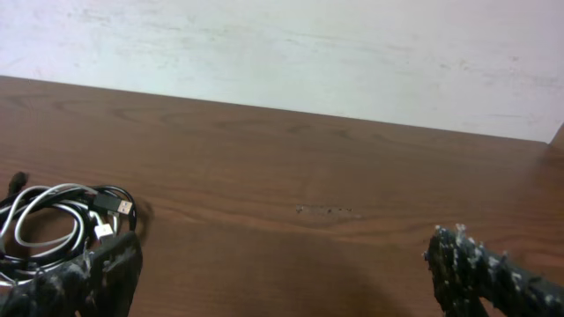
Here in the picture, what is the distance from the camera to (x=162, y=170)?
39.7 cm

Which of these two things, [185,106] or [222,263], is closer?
[222,263]

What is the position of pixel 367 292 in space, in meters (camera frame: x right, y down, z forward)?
(0.083, 0.128, 0.268)

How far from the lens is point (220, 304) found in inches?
9.67

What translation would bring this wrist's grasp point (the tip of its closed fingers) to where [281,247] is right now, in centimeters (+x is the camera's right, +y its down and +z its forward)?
(0.2, 6.2, 20.9)

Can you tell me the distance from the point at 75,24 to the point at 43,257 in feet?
1.582

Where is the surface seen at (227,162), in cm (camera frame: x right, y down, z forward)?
(-7.7, 0.8, 42.7)

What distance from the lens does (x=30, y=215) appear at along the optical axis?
0.307m

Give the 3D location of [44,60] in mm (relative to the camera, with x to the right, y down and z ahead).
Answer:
(-483, -200, 583)

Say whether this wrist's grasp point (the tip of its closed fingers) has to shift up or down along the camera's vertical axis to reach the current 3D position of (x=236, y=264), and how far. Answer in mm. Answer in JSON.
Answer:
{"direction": "down", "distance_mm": 71}

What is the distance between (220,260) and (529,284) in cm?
26.0

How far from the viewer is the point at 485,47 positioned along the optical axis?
0.534 metres

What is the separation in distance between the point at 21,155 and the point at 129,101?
0.712 feet

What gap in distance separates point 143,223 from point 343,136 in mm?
366

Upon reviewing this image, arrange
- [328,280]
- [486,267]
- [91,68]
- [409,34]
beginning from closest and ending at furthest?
[486,267] → [328,280] → [409,34] → [91,68]

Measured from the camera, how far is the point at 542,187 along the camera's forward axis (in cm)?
45.7

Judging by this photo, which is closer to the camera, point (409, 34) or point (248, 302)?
point (248, 302)

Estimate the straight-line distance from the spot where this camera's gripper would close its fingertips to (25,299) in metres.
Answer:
0.064

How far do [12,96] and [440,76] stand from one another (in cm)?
83.1

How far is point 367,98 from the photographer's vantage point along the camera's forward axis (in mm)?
588

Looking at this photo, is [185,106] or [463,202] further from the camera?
[185,106]

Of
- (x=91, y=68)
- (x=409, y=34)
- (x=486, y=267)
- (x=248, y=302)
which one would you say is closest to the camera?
(x=486, y=267)

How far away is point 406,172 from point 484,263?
41.2 centimetres

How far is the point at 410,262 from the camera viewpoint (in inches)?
11.94

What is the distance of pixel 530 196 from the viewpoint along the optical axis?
429mm

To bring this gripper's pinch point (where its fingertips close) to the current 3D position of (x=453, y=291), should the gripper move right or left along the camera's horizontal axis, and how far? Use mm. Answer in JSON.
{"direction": "right", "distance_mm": 51}

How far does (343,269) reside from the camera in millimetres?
288
